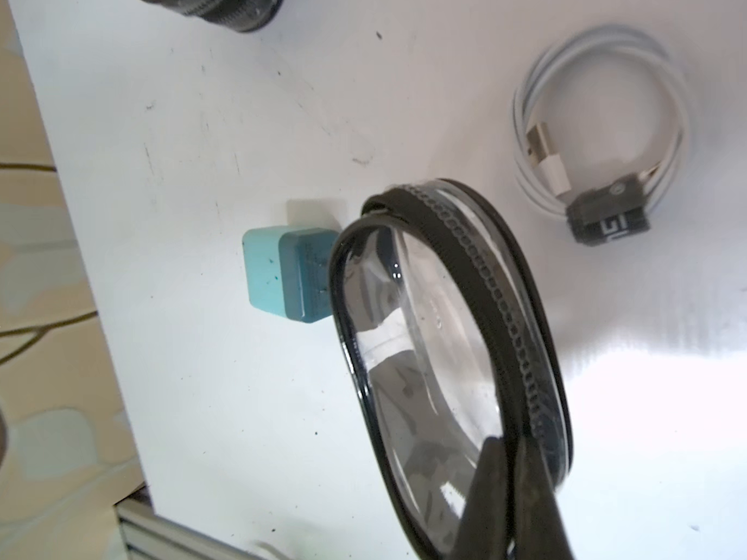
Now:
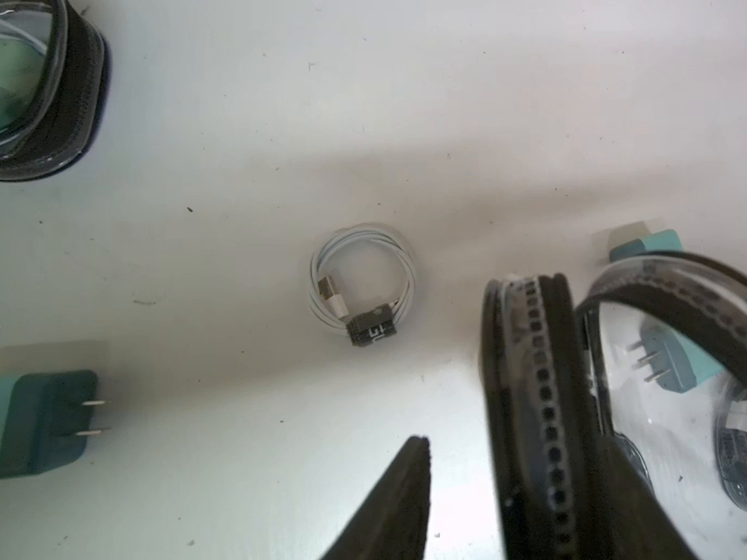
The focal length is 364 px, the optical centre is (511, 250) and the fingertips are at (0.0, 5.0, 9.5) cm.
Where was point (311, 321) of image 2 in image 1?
[519, 196]
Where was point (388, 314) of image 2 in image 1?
[637, 195]
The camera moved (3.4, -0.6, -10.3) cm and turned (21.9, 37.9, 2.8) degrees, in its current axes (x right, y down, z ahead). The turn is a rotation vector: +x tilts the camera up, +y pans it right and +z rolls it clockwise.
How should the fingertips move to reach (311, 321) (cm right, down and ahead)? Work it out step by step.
Same point in image 1: (519, 196)
Lens distortion: small
With the camera's turn undone = (519, 196) rotated by (-21.9, -37.9, -2.8) degrees = (234, 354)
Shift in x = 234 − 311 = -77 px
Pixels from centre = 234 − 511 = -277 px
Depth = (focal length × move right − pixels from centre × move ahead) / shift = (364 × 3.4 − (-277) × (-10.3)) / (-77) = (1237.6 − 2853.1) / (-77) = -1615.5 / (-77) = 21.0 cm
Right of the camera ≈ -11.6 cm
Down from the camera ≈ 3.8 cm
From the fingertips = (right, down, depth) − fingertips = (-11.6, 3.8, 21.0) − (0.0, 5.0, 9.5) = (-11.6, -1.2, 11.5) cm
Would the fingertips close on that exact spot? no
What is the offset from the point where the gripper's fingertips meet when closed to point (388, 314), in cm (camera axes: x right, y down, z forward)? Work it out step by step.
Same point in image 1: (637, 195)
Lens distortion: small, but non-square pixels can throw off triangulation
Estimated depth ≈ 21.4 cm
Right of the camera ≈ -7.2 cm
Down from the camera ≈ 3.5 cm
From the fingertips = (right, down, depth) − fingertips = (-7.2, 3.5, 21.4) − (0.0, 5.0, 9.5) = (-7.2, -1.5, 11.9) cm
Would the fingertips close on that exact spot? no
